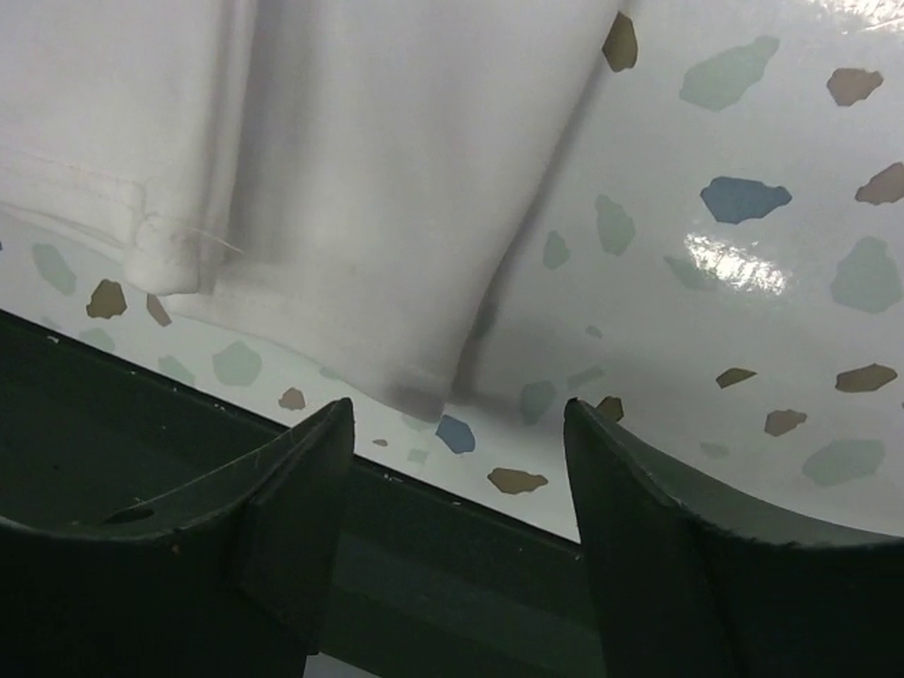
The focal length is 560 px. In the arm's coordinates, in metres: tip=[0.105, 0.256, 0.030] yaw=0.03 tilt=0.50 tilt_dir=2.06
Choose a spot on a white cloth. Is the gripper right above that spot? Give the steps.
White cloth: at (393, 127)
Spot straight below the gripper: (477, 374)
Error right in the image ~ -0.022 m
Error up in the image ~ 0.071 m
Image right, in the arm's axes = (cos(yaw), sin(yaw)) = (cos(0.03), sin(0.03)) = (1.000, 0.030)
Image up, in the arm's axes = (-sin(yaw), cos(yaw)) = (-0.030, 1.000)
Move = error right * image right + error up * image up = -0.022 * (1.000, 0.030) + 0.071 * (-0.030, 1.000) = (-0.024, 0.070) m
Goal = tip + move = (0.105, 0.256) + (-0.024, 0.070) = (0.081, 0.326) m
Length of the move = sqrt((-0.024)**2 + 0.070**2) = 0.074 m
Lined up (within 0.02 m)? 0.074 >= 0.02, so no
